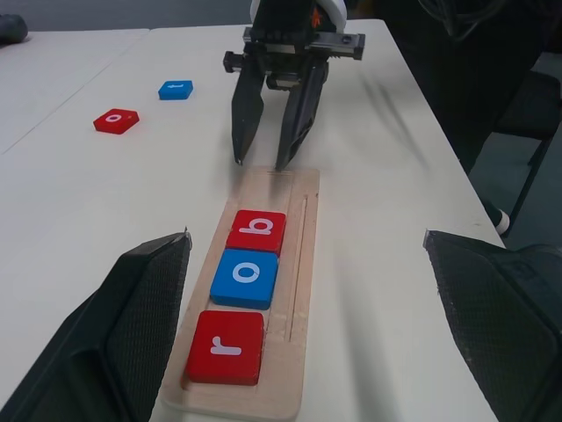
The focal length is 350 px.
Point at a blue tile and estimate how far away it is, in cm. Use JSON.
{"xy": [244, 276], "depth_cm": 17.8}
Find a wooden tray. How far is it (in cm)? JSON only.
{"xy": [290, 192], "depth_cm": 23.7}
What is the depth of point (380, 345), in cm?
15.9
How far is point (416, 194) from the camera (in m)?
0.238
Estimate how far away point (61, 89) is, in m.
0.400
